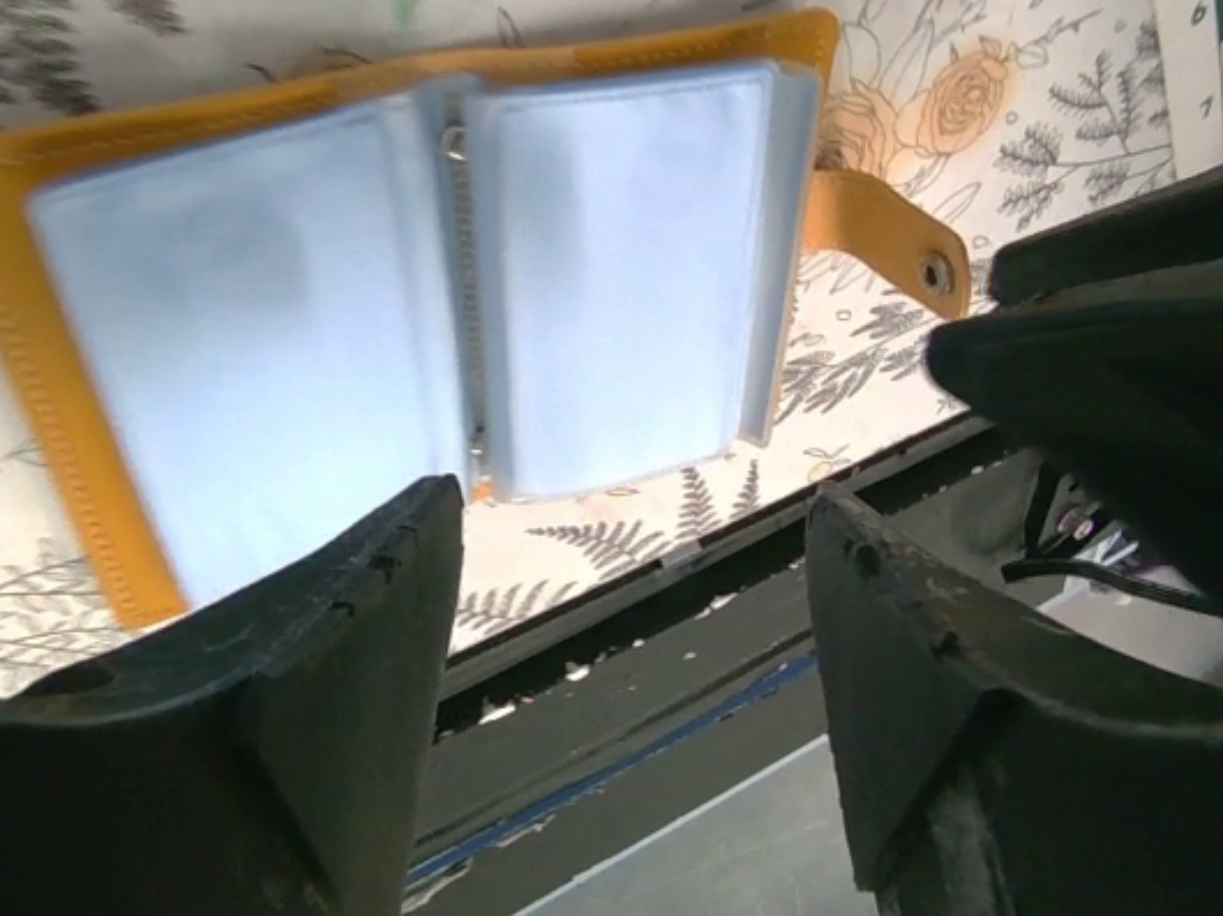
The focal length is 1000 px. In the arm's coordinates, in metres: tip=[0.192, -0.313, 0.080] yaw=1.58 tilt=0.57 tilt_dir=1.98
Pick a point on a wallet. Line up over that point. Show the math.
Wallet: pixel (340, 282)
Going straight down, the gripper lands at: (475, 311)
Error right in the image ≈ -0.023 m
Error up in the image ≈ 0.013 m
Image right, in the arm's axes = (cos(yaw), sin(yaw)) = (cos(1.58), sin(1.58)) = (-0.009, 1.000)
Image up, in the arm's axes = (-sin(yaw), cos(yaw)) = (-1.000, -0.009)
Move = error right × image right + error up × image up = -0.023 × (-0.009, 1.000) + 0.013 × (-1.000, -0.009) = (-0.013, -0.023) m
Goal = tip + move = (0.192, -0.313) + (-0.013, -0.023) = (0.179, -0.336) m
Length of the move = √((-0.013)² + (-0.023)²) = 0.026 m
Lined up already (within 0.02 m)? 0.026 ≥ 0.02, so no
